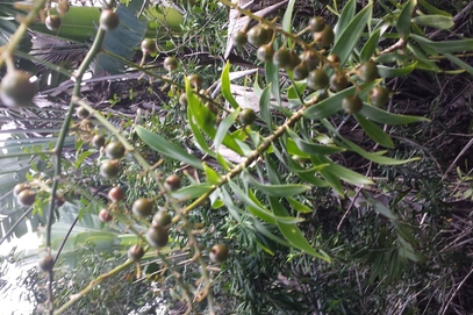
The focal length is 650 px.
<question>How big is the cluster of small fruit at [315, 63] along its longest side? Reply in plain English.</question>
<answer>The overall length of the cluster of small fruit at [315, 63] works out to 11.1 centimetres.</answer>
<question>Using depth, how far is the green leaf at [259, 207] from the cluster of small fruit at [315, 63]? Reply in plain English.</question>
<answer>The cluster of small fruit at [315, 63] lies at a distance from the green leaf at [259, 207] of about 12.1 centimetres.</answer>
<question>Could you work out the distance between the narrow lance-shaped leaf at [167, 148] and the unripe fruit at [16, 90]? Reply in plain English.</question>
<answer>As the crow flies, the narrow lance-shaped leaf at [167, 148] to the unripe fruit at [16, 90] is 22.2 centimetres.</answer>
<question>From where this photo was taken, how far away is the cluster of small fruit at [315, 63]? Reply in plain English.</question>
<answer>The cluster of small fruit at [315, 63] is at a depth of 44.1 centimetres.</answer>
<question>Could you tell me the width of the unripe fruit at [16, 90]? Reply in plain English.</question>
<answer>From the image, the width of the unripe fruit at [16, 90] is estimated at 1.8 centimetres.</answer>
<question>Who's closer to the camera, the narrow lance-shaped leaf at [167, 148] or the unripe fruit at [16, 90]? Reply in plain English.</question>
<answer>In the depth comparison of the narrow lance-shaped leaf at [167, 148] and the unripe fruit at [16, 90], the closer one is the unripe fruit.</answer>
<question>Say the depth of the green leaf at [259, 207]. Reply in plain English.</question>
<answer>From where the picture was taken, the green leaf at [259, 207] is about 49.6 centimetres away.</answer>
